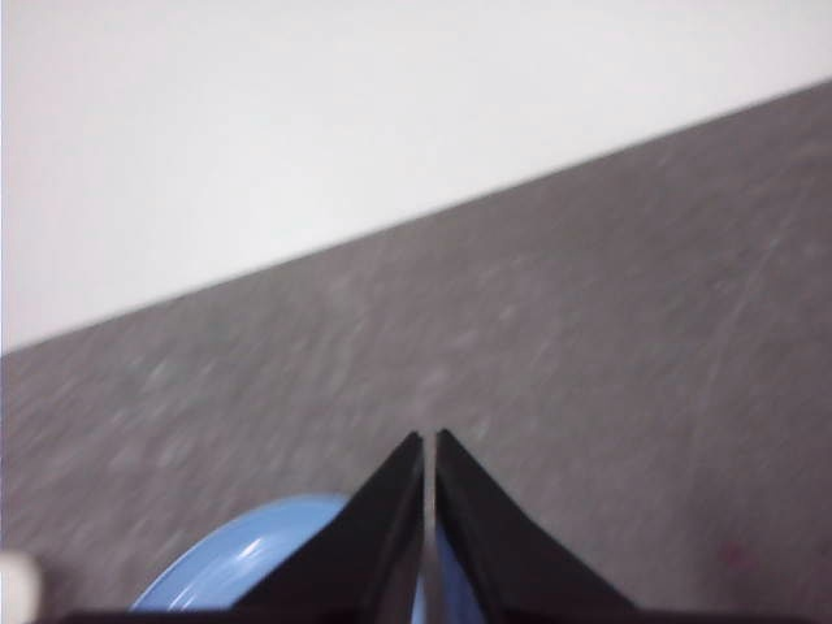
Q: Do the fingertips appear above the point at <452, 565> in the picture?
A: Yes.
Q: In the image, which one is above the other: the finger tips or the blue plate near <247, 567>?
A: The finger tips.
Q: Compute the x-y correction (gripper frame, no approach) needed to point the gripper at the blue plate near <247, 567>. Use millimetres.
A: Left: 111 mm and down: 209 mm.
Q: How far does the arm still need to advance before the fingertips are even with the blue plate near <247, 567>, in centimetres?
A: 17.9 cm.
